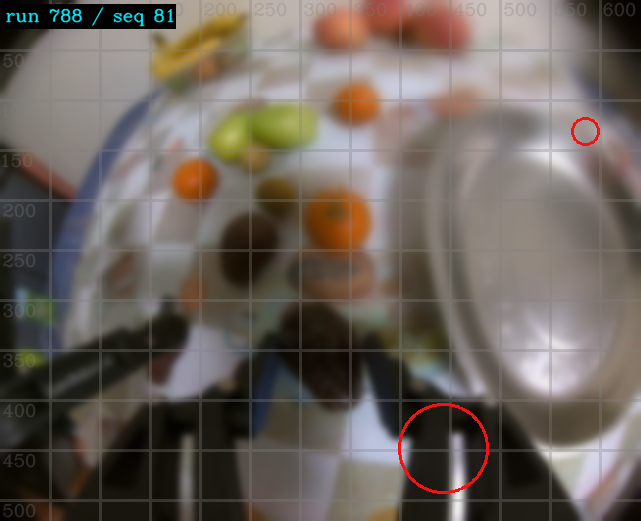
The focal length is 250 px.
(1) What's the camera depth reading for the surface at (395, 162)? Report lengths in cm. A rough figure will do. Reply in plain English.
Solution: Seen from the camera, the surface at (395, 162) lies at a depth of 15 centimetres.
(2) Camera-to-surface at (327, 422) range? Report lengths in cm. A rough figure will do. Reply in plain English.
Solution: From where the picture was taken, the surface at (327, 422) is about 12 centimetres away.
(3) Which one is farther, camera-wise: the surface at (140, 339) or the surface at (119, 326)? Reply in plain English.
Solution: Comparing the surface at (140, 339) with the surface at (119, 326), the object at greater depth is the surface at (119, 326).
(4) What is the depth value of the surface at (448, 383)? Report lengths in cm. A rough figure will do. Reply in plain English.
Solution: Relative to the camera, the surface at (448, 383) sits at a depth of 11 centimetres.
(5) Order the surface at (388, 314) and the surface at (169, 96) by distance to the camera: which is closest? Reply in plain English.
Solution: The surface at (388, 314) and the surface at (169, 96) differ in depth, and the closer of them is the surface at (388, 314).
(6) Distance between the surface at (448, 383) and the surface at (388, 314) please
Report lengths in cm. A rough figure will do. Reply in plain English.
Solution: As the crow flies, the surface at (448, 383) to the surface at (388, 314) is 5 centimetres.
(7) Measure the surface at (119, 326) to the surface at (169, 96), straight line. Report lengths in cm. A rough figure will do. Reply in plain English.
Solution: The distance from the surface at (119, 326) to the surface at (169, 96) is 44 centimetres.
